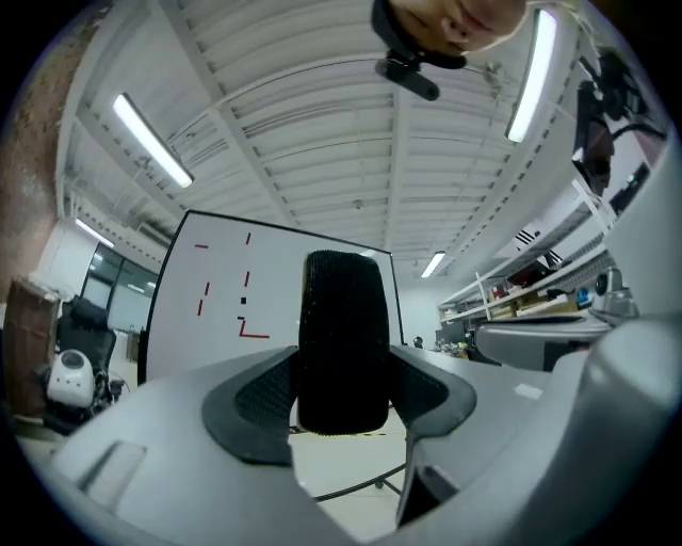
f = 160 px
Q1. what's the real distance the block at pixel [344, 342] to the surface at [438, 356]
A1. 0.06 m

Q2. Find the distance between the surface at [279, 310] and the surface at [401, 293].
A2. 3.77 m

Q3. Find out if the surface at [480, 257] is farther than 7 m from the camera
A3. No

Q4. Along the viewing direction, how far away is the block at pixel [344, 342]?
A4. 0.10 m

